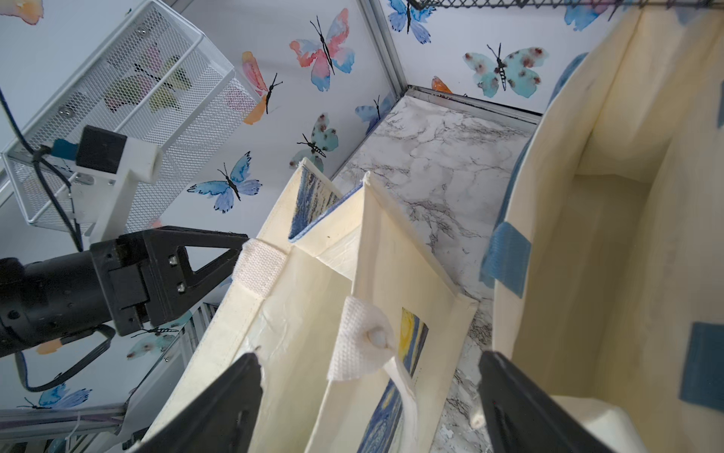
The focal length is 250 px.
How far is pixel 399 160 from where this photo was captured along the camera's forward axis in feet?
1.817

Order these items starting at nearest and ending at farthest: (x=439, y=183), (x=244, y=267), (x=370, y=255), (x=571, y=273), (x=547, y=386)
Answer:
(x=370, y=255) < (x=244, y=267) < (x=547, y=386) < (x=571, y=273) < (x=439, y=183)

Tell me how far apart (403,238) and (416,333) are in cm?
11.2

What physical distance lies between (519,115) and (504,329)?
458 mm

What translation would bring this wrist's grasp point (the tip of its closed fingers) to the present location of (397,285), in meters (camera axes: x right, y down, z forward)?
(0.027, -0.004, 0.116)

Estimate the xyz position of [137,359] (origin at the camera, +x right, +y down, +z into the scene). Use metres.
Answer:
(-0.532, 0.294, 0.591)

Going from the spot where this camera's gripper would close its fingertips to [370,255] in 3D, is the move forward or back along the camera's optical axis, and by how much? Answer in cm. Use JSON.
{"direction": "forward", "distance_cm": 7.8}

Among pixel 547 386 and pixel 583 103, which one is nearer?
pixel 583 103

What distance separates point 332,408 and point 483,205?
38.6 centimetres

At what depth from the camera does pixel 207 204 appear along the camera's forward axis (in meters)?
0.541

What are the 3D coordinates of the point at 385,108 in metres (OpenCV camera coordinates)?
(0.060, -0.299, 0.698)

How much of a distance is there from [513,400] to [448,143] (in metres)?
0.503

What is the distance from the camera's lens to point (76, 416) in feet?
1.766

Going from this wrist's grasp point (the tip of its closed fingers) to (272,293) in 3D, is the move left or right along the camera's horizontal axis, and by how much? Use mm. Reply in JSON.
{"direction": "left", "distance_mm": 78}

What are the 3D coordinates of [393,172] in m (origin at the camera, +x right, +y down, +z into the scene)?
(0.064, -0.105, 0.547)

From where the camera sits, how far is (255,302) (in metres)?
0.209

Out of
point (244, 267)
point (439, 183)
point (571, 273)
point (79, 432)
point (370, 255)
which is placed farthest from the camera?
point (79, 432)

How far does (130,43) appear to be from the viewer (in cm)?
33.3

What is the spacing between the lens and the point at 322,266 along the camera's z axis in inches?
9.38

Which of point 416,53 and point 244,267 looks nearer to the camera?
point 244,267

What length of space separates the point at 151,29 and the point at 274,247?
357 mm

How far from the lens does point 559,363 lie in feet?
1.005

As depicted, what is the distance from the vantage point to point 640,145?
28.5 centimetres

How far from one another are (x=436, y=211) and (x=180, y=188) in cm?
40.4

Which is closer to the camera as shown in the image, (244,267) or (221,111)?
(244,267)

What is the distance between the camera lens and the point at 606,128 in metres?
0.296

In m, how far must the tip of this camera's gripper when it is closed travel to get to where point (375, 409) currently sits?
0.121
